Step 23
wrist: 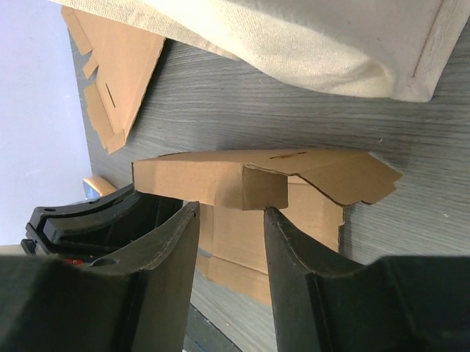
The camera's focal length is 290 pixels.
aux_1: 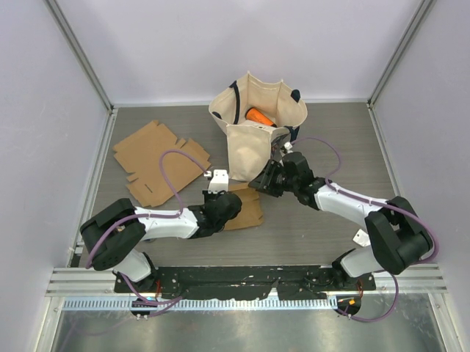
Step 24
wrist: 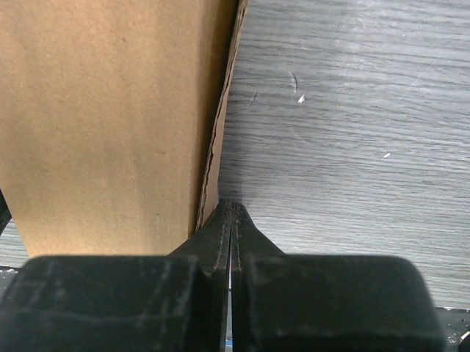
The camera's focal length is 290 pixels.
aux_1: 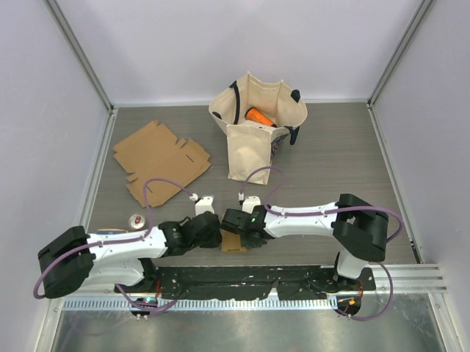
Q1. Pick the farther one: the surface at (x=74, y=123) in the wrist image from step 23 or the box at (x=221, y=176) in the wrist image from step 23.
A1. The surface at (x=74, y=123) in the wrist image from step 23

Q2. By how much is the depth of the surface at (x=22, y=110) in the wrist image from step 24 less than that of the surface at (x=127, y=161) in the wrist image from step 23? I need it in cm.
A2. 37.9cm

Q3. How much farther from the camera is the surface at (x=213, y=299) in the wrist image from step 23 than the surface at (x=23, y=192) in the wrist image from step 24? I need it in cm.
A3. 25.3cm

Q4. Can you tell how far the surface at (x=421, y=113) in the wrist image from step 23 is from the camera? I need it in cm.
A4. About 15.1cm

